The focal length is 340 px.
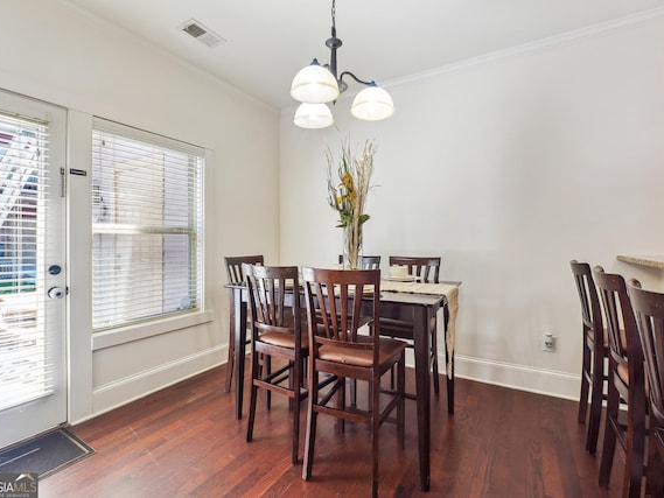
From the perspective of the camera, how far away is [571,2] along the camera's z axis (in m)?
2.19

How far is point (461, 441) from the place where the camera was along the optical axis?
2.00 m

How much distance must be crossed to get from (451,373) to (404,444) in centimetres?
54

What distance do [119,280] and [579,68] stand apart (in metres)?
3.84

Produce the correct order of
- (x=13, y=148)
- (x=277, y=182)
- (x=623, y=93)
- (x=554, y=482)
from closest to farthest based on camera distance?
(x=554, y=482)
(x=13, y=148)
(x=623, y=93)
(x=277, y=182)

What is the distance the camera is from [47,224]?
84.2 inches

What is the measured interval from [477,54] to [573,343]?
248 cm

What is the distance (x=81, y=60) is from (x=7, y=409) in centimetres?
225

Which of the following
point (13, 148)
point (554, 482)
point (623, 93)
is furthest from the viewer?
point (623, 93)

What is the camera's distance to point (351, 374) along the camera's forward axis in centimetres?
167

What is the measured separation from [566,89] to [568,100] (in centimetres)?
9

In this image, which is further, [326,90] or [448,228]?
[448,228]

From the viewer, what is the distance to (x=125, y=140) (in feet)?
8.50

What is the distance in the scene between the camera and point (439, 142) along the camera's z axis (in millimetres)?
3066

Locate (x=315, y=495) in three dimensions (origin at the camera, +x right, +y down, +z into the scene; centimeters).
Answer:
(-8, 116, 158)

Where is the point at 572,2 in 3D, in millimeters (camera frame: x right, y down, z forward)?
(1588, -1625, 2185)

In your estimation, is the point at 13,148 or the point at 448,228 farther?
the point at 448,228

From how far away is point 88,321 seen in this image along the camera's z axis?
2.33 metres

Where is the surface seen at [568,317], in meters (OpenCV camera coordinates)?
(1.85, 0.54, 2.58)

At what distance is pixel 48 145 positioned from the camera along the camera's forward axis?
214 cm

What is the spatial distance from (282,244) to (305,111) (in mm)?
2023

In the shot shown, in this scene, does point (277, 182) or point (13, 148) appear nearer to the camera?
point (13, 148)

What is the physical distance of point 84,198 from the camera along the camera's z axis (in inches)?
90.5
